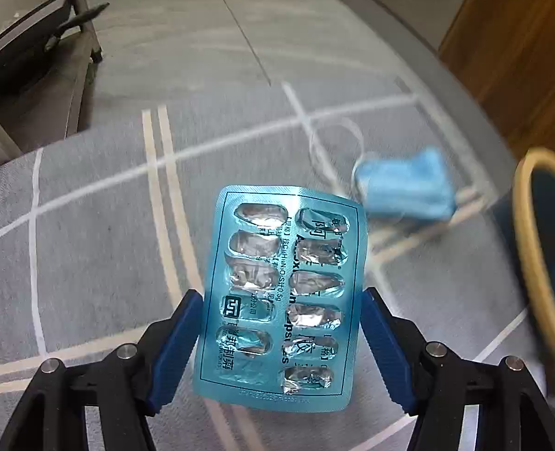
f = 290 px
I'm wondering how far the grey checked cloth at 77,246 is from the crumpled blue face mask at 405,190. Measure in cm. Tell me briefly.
approx 24.6cm
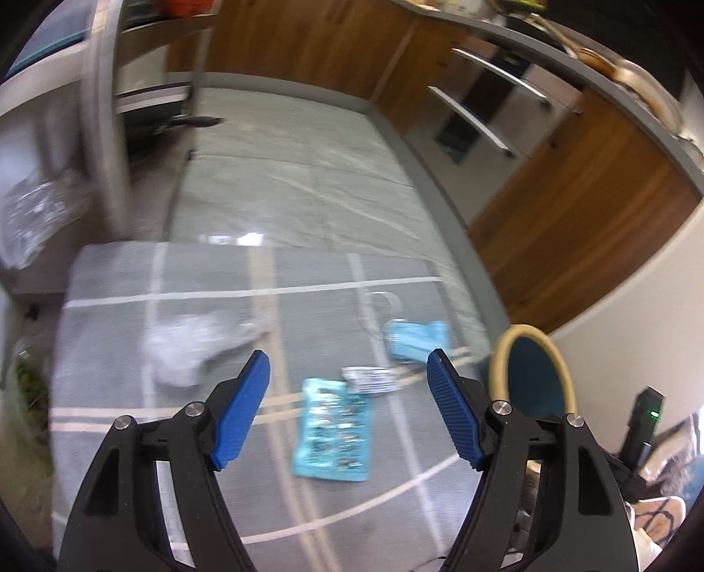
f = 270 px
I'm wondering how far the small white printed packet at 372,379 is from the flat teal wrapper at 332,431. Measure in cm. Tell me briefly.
approx 7.0cm
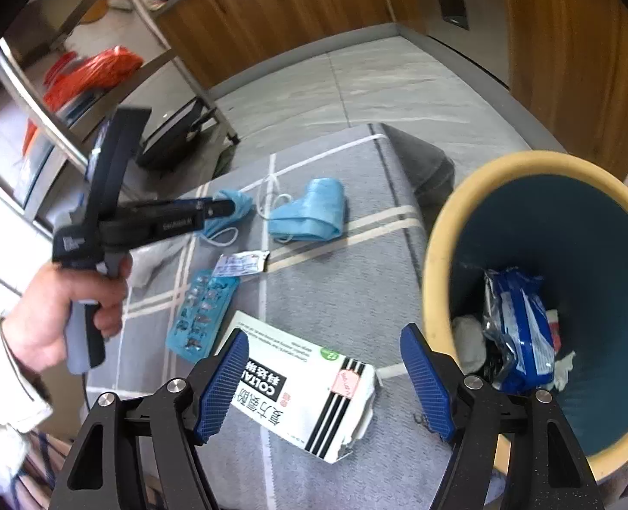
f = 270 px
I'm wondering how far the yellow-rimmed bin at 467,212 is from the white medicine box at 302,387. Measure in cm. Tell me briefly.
approx 16.8cm
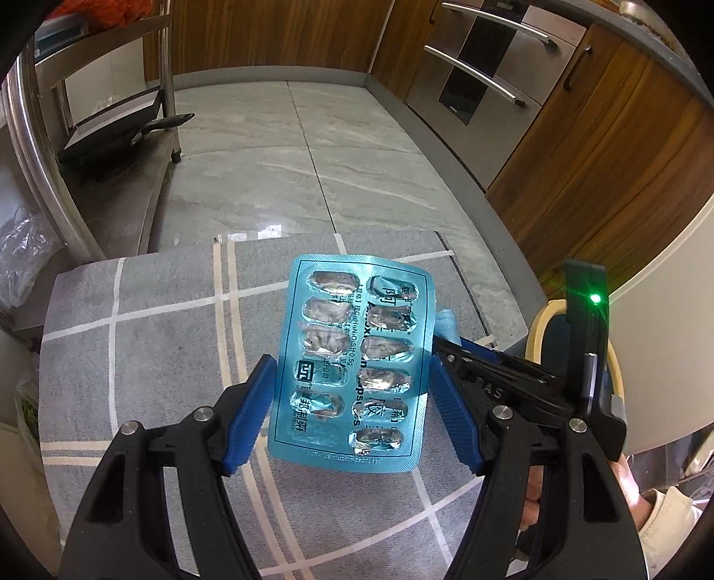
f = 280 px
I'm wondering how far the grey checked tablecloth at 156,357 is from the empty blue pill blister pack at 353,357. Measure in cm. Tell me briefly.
approx 18.8cm
